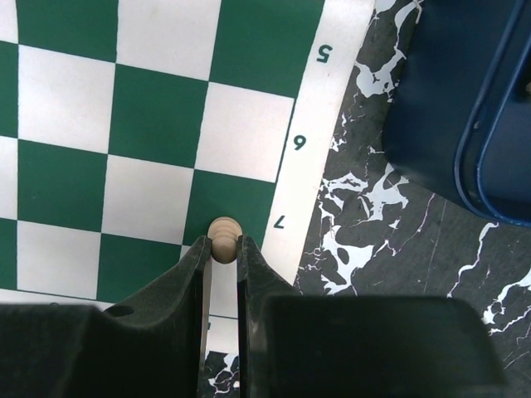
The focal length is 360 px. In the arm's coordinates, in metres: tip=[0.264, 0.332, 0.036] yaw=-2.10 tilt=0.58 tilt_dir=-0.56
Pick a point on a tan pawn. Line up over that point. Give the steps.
Tan pawn: pixel (226, 230)
Where the gripper would land: (224, 245)
Error right in the image ≈ 0.001 m
Error up in the image ≈ 0.005 m
Image right, in the arm's axes = (cos(yaw), sin(yaw)) = (cos(-2.10), sin(-2.10)) = (-0.505, -0.863)
Image up, in the arm's axes = (-sin(yaw), cos(yaw)) = (0.863, -0.505)
Move = error right * image right + error up * image up = 0.001 * (-0.505, -0.863) + 0.005 * (0.863, -0.505) = (0.004, -0.003) m
Goal = tip + move = (0.264, 0.332) + (0.004, -0.003) = (0.268, 0.329) m
Distance to move = sqrt(0.004^2 + (-0.003)^2) = 0.005 m
Already lined up (within 0.02 m)? 0.005 < 0.02, so yes
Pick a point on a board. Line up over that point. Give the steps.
Board: pixel (106, 122)
Where the gripper would land: (224, 245)
Error right in the image ≈ -0.047 m
Error up in the image ≈ 0.049 m
Image right, in the arm's axes = (cos(yaw), sin(yaw)) = (cos(-2.10), sin(-2.10)) = (-0.505, -0.863)
Image up, in the arm's axes = (-sin(yaw), cos(yaw)) = (0.863, -0.505)
Move = error right * image right + error up * image up = -0.047 * (-0.505, -0.863) + 0.049 * (0.863, -0.505) = (0.066, 0.016) m
Goal = tip + move = (0.264, 0.332) + (0.066, 0.016) = (0.330, 0.348) m
Distance to move = sqrt(0.066^2 + 0.016^2) = 0.068 m
Already lined up (within 0.02 m)? 0.068 >= 0.02, so no
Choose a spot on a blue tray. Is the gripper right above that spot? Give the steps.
Blue tray: pixel (522, 162)
Where the gripper would land: (224, 245)
Error right in the image ≈ 0.137 m
Error up in the image ≈ 0.031 m
Image right, in the arm's axes = (cos(yaw), sin(yaw)) = (cos(-2.10), sin(-2.10)) = (-0.505, -0.863)
Image up, in the arm's axes = (-sin(yaw), cos(yaw)) = (0.863, -0.505)
Move = error right * image right + error up * image up = 0.137 * (-0.505, -0.863) + 0.031 * (0.863, -0.505) = (-0.042, -0.134) m
Goal = tip + move = (0.264, 0.332) + (-0.042, -0.134) = (0.222, 0.198) m
Distance to move = sqrt((-0.042)^2 + (-0.134)^2) = 0.140 m
Lined up (within 0.02 m)? 0.140 >= 0.02, so no
